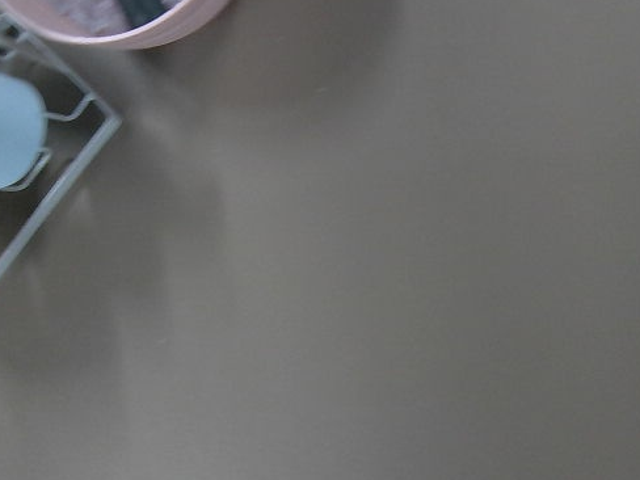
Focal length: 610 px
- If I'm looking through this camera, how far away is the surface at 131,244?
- 471 millimetres, roughly.
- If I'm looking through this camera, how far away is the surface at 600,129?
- 392 millimetres, roughly.
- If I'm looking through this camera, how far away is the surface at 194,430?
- 458 millimetres, roughly.
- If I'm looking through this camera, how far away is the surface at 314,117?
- 437 millimetres, roughly.
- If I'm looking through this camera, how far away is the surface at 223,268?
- 453 millimetres, roughly.
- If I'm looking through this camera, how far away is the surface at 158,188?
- 465 millimetres, roughly.
